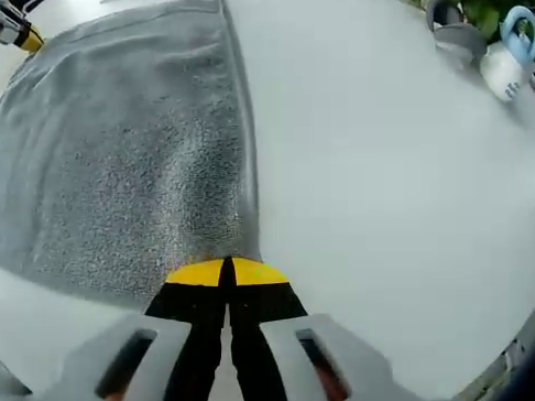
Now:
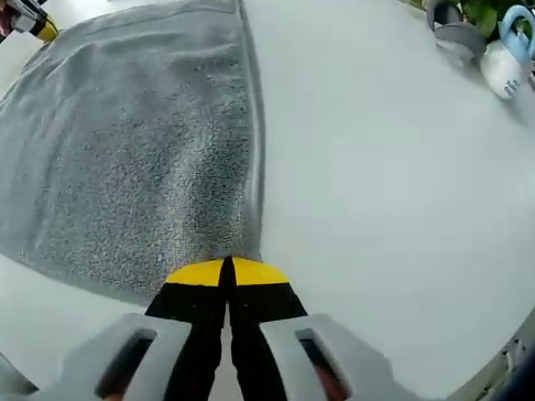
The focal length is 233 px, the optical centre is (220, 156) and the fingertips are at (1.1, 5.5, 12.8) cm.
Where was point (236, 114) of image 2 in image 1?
[224, 113]
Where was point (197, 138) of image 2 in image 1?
[187, 140]
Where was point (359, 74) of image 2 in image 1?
[353, 78]
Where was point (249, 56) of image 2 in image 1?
[234, 55]
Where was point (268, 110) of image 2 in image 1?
[256, 108]
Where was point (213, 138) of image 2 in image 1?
[203, 139]
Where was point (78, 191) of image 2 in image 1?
[72, 200]
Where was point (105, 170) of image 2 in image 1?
[97, 178]
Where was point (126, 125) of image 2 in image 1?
[115, 131]
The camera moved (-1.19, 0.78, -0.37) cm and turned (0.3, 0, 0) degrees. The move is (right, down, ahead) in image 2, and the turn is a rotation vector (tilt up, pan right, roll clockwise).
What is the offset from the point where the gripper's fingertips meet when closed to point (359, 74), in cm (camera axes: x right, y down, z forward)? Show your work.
Match in image 1: (353, 78)
Lens distortion: too large to triangulate
Depth by eye ≈ 19.1 cm
Right of the camera ≈ 13.8 cm
Down from the camera ≈ -8.1 cm
From the fingertips = (right, down, depth) - fingertips = (13.8, -8.1, 19.1) - (1.1, 5.5, 12.8) = (12.7, -13.6, 6.3) cm
Between the fingers? no
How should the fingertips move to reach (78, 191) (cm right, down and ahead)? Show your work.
Match in image 1: (72, 200)
Lens distortion: too large to triangulate
Depth by eye ≈ 14.1 cm
Right of the camera ≈ -10.0 cm
Down from the camera ≈ 2.5 cm
From the fingertips = (right, down, depth) - fingertips = (-10.0, 2.5, 14.1) - (1.1, 5.5, 12.8) = (-11.1, -3.0, 1.3) cm
Between the fingers? no
